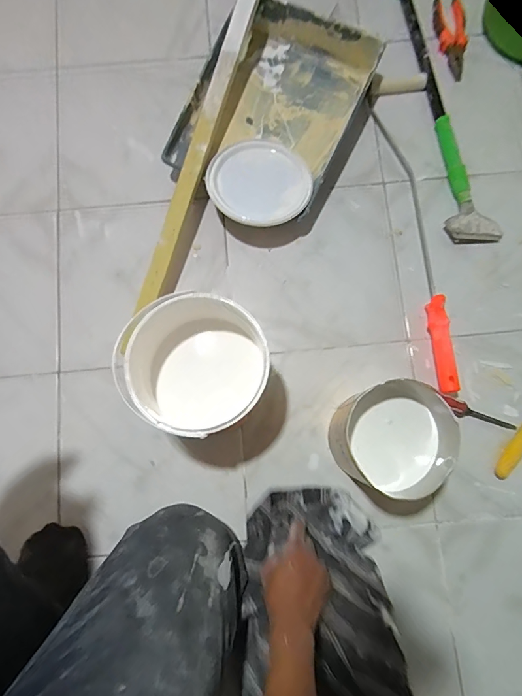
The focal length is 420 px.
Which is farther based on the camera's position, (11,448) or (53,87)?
(53,87)

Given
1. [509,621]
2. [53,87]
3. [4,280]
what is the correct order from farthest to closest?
1. [53,87]
2. [4,280]
3. [509,621]

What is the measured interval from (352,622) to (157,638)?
0.281 meters

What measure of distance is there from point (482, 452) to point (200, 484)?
462 mm

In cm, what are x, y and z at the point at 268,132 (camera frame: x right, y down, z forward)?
(1.4, -39.7, 78.3)

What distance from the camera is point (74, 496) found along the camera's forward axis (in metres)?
0.676

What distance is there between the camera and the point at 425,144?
0.810 m

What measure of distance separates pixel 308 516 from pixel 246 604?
14.9cm

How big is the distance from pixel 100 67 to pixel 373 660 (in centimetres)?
114.4

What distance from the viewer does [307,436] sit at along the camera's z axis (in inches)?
27.14

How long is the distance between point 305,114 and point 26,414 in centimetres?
73.8

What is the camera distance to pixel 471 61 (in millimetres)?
847

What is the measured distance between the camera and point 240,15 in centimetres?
75.8

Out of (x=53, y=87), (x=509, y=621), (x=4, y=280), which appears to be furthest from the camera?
(x=53, y=87)

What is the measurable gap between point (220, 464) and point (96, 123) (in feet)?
2.269

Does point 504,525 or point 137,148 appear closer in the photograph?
point 504,525

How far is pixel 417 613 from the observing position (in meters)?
0.642

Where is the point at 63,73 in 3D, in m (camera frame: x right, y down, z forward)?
(-0.397, -0.550, 0.865)

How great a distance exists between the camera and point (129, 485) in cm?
68.0

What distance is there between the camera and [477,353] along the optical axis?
72.4 cm

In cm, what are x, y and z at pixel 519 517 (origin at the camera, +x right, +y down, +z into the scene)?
(41.7, 27.4, 65.7)

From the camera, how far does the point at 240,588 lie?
0.588m

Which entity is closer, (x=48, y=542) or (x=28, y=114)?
(x=48, y=542)
